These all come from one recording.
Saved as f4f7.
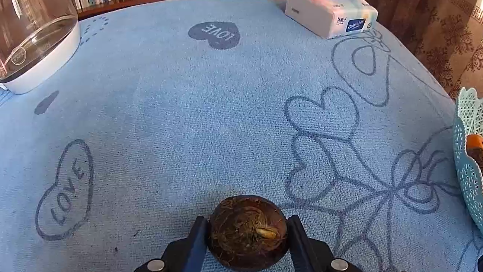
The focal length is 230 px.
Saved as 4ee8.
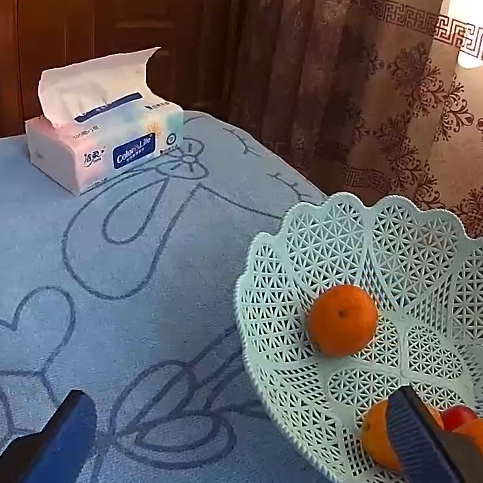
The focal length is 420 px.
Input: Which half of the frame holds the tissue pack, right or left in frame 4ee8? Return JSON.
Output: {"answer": "left"}
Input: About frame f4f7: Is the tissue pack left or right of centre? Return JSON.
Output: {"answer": "right"}
